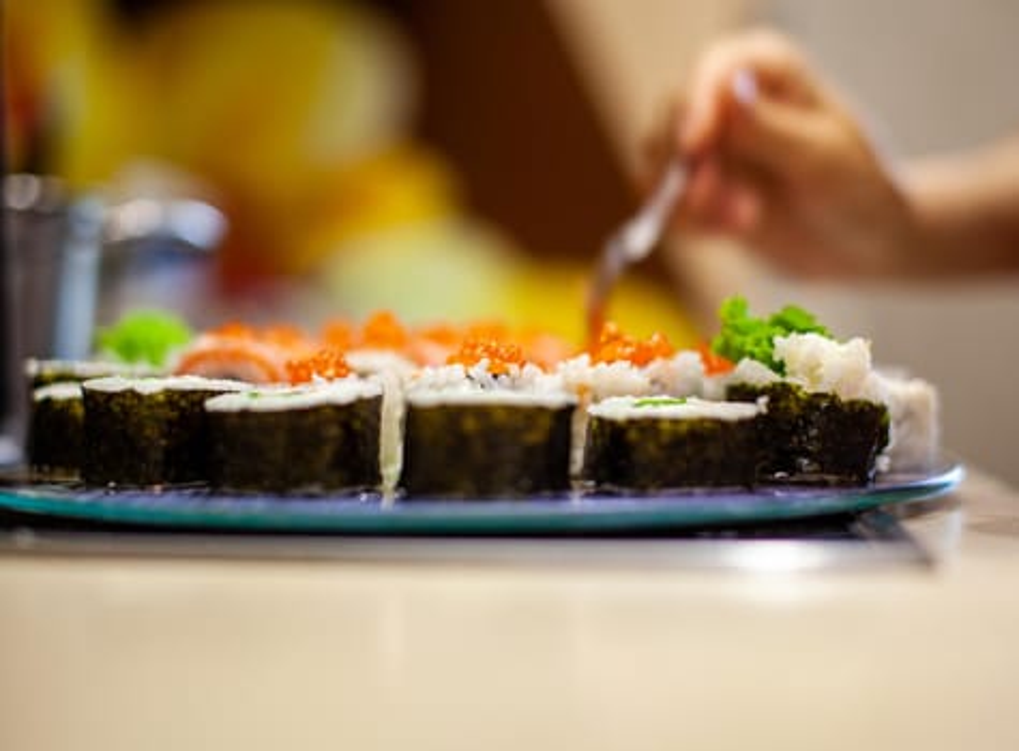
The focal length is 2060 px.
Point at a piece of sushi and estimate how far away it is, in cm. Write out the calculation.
Location: (485, 434)
Opposite edges: (404, 438), (569, 428)
Span in pixels = √((569 - 404)² + (438 - 428)²) = 165 px
Physical span ≈ 4.3 cm
Distance = focal length × physical span / span in pixels = 2060 × 4.3 / 165 = 53.7 cm
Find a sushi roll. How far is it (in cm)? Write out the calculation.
Location: (297, 438)
Opposite edges: (211, 445), (378, 432)
Span in pixels = √((378 - 211)² + (445 - 432)²) = 168 px
Physical span ≈ 4.4 cm
Distance = focal length × physical span / span in pixels = 2060 × 4.4 / 168 = 54.0 cm
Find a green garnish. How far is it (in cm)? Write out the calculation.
Location: (760, 331)
Opposite edges: (713, 340), (826, 329)
Span in pixels = √((826 - 713)² + (340 - 329)²) = 114 px
Physical span ≈ 3.4 cm
Distance = focal length × physical span / span in pixels = 2060 × 3.4 / 114 = 61.4 cm
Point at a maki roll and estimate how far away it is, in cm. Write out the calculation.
Location: (670, 443)
Opposite edges: (586, 445), (756, 443)
Span in pixels = √((756 - 586)² + (445 - 443)²) = 170 px
Physical span ≈ 4.4 cm
Distance = focal length × physical span / span in pixels = 2060 × 4.4 / 170 = 53.3 cm
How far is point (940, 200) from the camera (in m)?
1.04
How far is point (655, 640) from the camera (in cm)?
44.8
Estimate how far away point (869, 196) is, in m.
0.96
